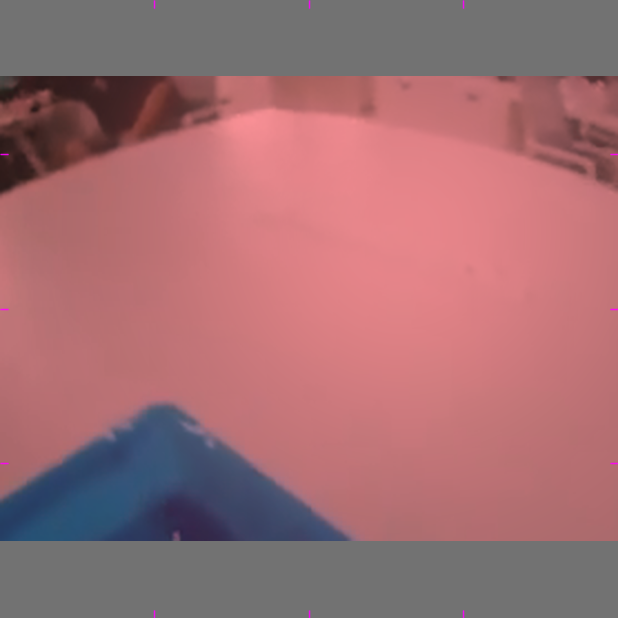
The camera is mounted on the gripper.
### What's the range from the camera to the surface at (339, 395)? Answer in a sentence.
The range from the camera to the surface at (339, 395) is 275 mm.

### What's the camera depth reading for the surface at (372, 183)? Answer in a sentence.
The surface at (372, 183) has a depth from the camera of 602 mm.

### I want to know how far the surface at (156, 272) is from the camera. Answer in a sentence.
The estimated depth of the surface at (156, 272) from the camera is 393 mm.

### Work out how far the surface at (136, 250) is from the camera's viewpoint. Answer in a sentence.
The camera depth at the surface at (136, 250) is 433 mm.

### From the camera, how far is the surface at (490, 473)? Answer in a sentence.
The camera sees the surface at (490, 473) at a depth of 229 mm.

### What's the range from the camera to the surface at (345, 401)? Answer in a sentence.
The depth of the surface at (345, 401) is 270 mm.

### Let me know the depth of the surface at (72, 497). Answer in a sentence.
The z-distance from the camera to the surface at (72, 497) is 156 mm.

